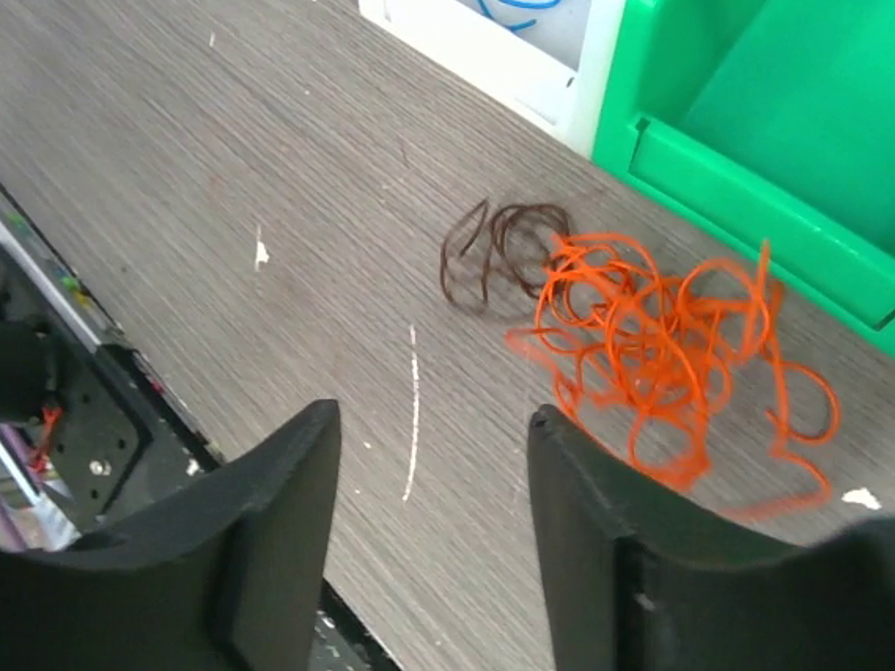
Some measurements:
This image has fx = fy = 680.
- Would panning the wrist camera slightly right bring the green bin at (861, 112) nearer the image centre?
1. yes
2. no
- 1
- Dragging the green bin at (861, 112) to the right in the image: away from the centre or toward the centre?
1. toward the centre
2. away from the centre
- 2
